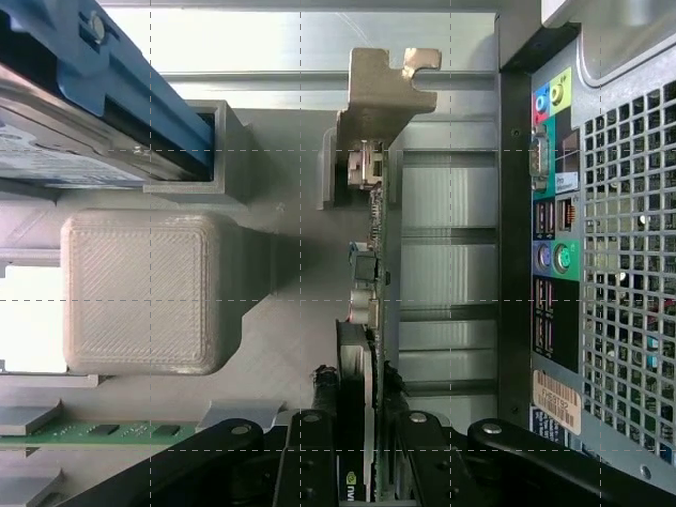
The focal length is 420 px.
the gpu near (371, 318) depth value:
5.7 inches
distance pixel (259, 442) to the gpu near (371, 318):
2.4 inches
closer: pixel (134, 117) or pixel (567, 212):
pixel (134, 117)
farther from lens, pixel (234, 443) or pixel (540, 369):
pixel (540, 369)
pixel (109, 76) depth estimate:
3.8 inches
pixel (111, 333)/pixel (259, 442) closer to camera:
pixel (111, 333)
